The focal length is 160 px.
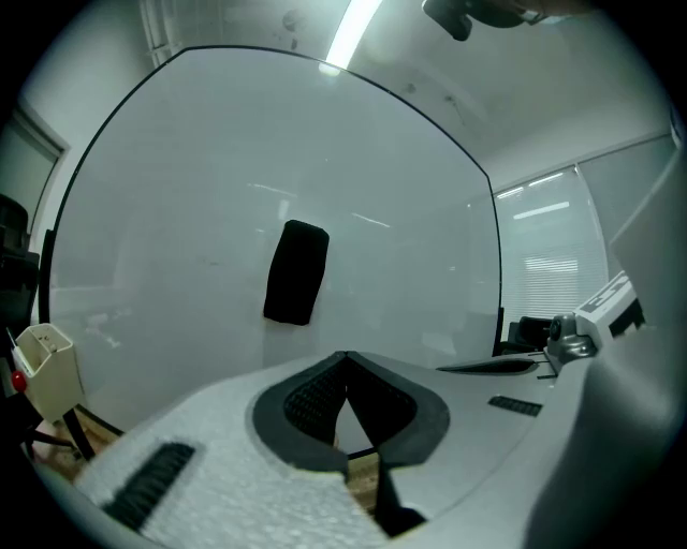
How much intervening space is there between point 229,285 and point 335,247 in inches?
5.25

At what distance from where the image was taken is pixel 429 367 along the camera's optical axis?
0.888ft

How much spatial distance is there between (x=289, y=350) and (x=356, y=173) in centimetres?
26.5

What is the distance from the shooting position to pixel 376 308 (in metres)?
0.23

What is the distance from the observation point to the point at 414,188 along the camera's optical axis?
0.28m

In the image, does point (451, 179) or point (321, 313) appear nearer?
point (321, 313)

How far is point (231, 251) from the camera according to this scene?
15.7 centimetres

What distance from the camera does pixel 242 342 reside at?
6.11 inches

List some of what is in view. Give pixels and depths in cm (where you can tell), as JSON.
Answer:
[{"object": "black eraser", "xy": [296, 272], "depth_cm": 17.5}, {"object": "whiteboard", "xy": [173, 181]}]

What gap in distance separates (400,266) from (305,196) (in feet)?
0.57

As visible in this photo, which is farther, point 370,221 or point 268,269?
point 370,221

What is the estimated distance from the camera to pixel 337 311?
20.2cm

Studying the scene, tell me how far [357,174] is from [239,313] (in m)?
0.25

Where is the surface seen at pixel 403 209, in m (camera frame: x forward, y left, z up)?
(0.259, -0.101, 0.111)

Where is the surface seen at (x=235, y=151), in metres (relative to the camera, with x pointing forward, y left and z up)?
(0.157, 0.141, 0.160)

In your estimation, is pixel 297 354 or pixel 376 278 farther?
pixel 376 278

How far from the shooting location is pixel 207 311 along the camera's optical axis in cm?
14.3

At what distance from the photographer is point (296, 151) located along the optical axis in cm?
19.0
